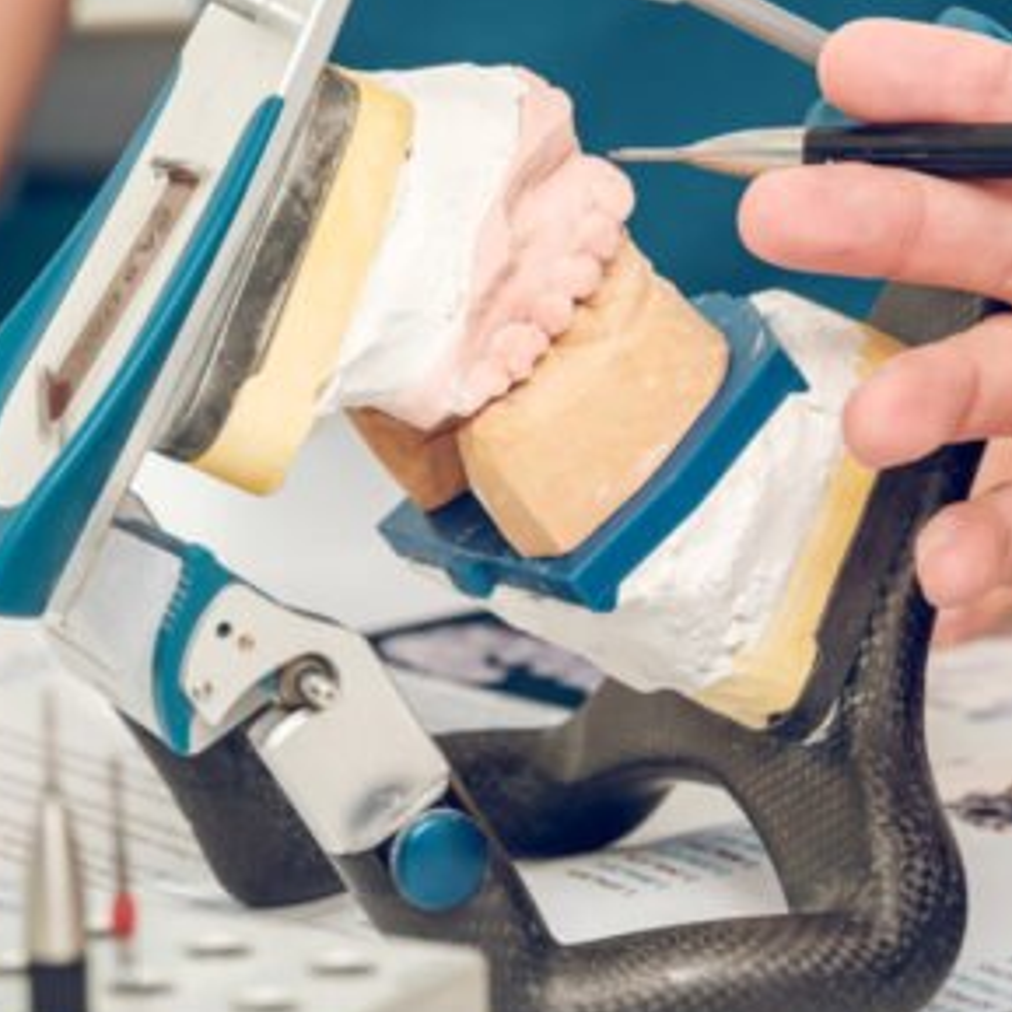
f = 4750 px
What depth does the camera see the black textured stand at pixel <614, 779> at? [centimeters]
Roughly 82.0 cm from the viewpoint.
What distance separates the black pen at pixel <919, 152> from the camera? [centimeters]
I'd estimate 75.1 cm.
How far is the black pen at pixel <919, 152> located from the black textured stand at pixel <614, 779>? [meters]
Estimated: 0.135 m.
